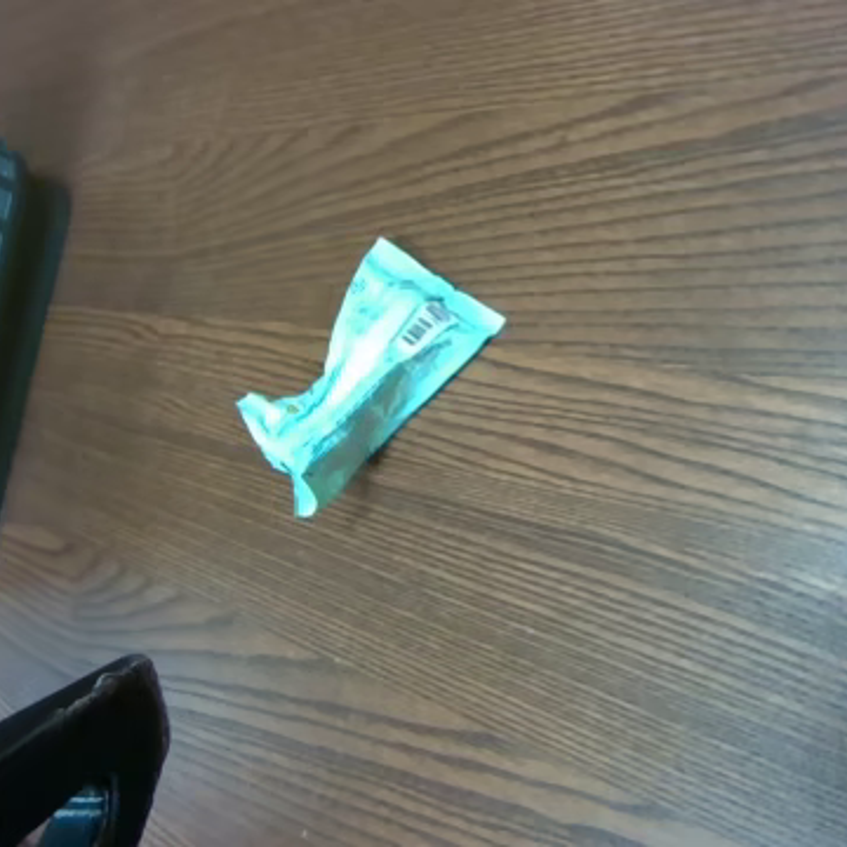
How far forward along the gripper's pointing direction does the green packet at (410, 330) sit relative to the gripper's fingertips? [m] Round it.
0.26 metres
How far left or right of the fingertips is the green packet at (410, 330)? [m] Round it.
left 0.05 metres
